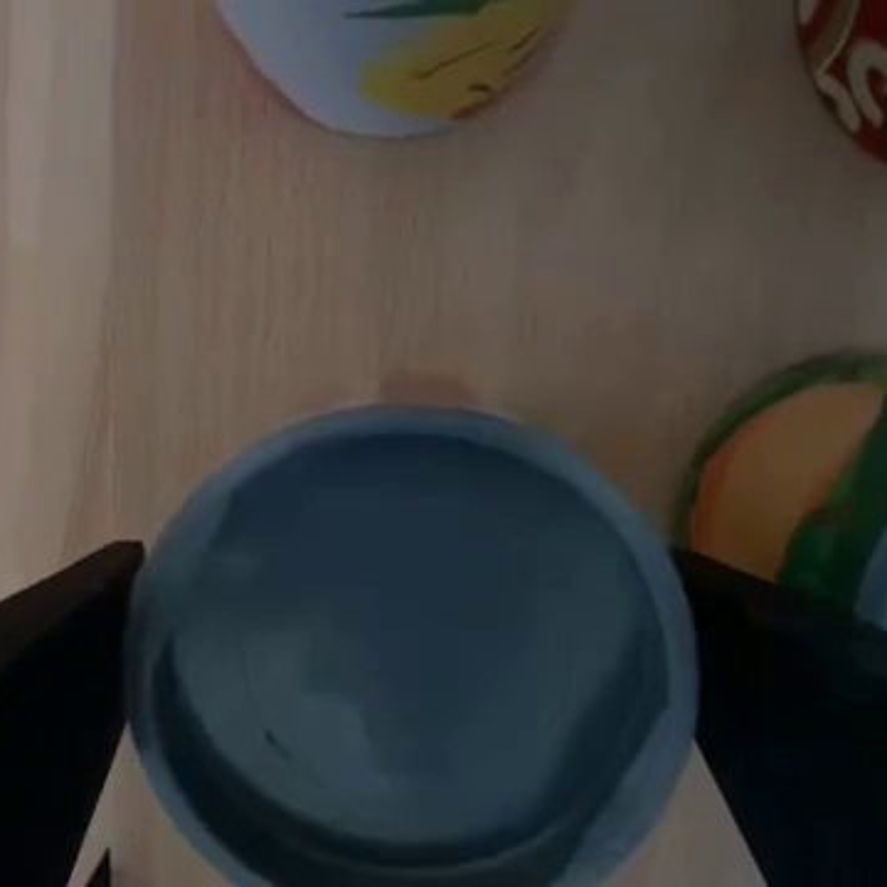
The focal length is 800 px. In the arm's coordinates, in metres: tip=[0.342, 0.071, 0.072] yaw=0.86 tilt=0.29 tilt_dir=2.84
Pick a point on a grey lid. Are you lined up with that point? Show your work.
Grey lid: at (412, 654)
Spot straight below the gripper: (419, 589)
Gap right in the picture ≈ -0.001 m
Gap up in the picture ≈ -0.005 m
Picture right, in the arm's axes = (cos(yaw), sin(yaw)) = (cos(0.86), sin(0.86)) = (0.652, 0.758)
Picture up, in the arm's axes = (-sin(yaw), cos(yaw)) = (-0.758, 0.652)
Move = gap right × picture right + gap up × picture up = -0.001 × (0.652, 0.758) + (-0.005) × (-0.758, 0.652) = (0.003, -0.004) m
Goal = tip + move = (0.342, 0.071) + (0.003, -0.004) = (0.345, 0.067) m
Length of the move = √(0.003² + (-0.004)²) = 0.005 m
Lined up (within 0.02 m)? 0.005 < 0.02, so yes
